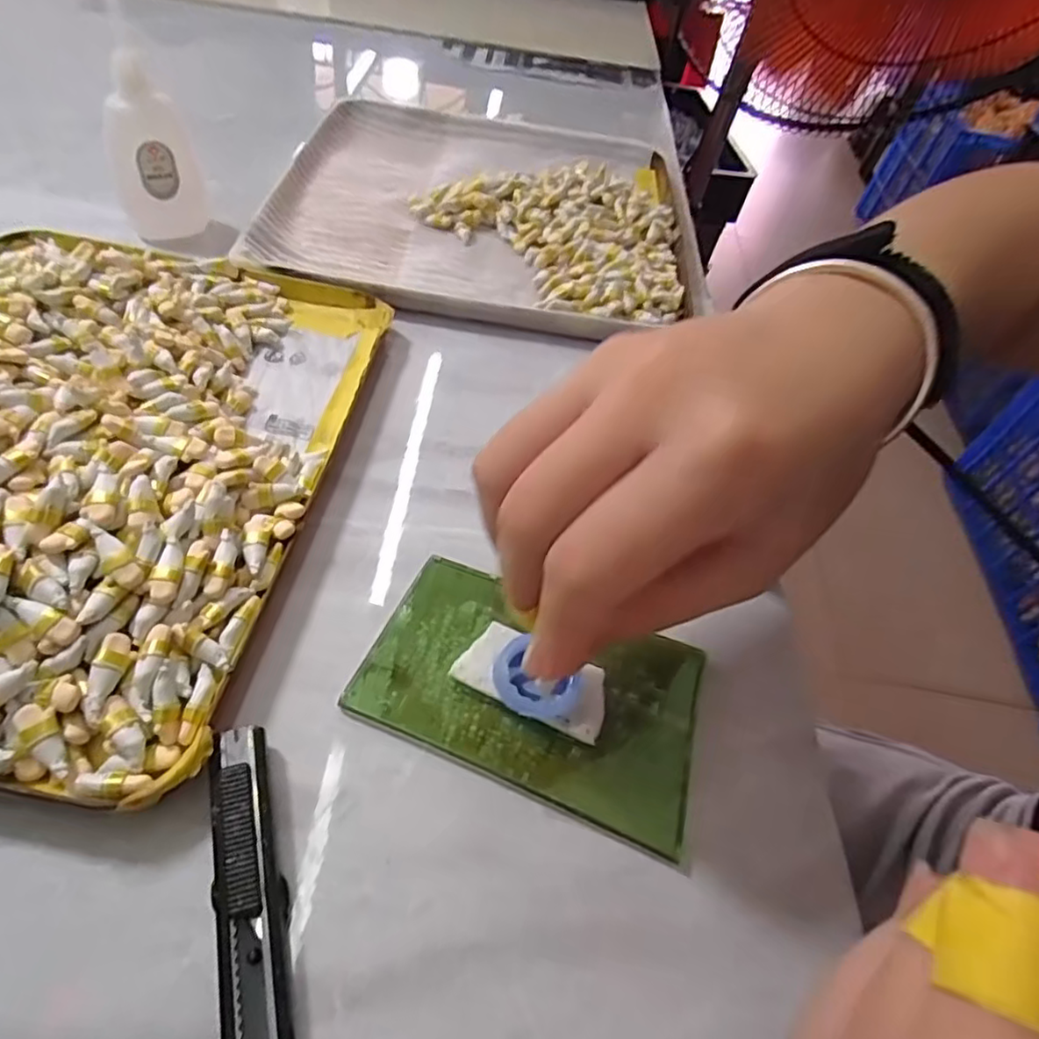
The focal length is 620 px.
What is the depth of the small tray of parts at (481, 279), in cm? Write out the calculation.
Endpoints: (239, 237), (702, 306)
True size ≈ 28.5 cm
Apparent size = √((702 − 239)² + (306 − 237)²) = 468 px
Distance = focal length × true size / apparent size = 620 × 28.5 / 468 = 37.8 cm
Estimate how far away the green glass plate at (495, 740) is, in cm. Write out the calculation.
Endpoints: (366, 653), (687, 802)
True size ≈ 11.4 cm
Apparent size = √((687 − 366)² + (802 − 653)²) = 354 px
Distance = focal length × true size / apparent size = 620 × 11.4 / 354 = 20.0 cm
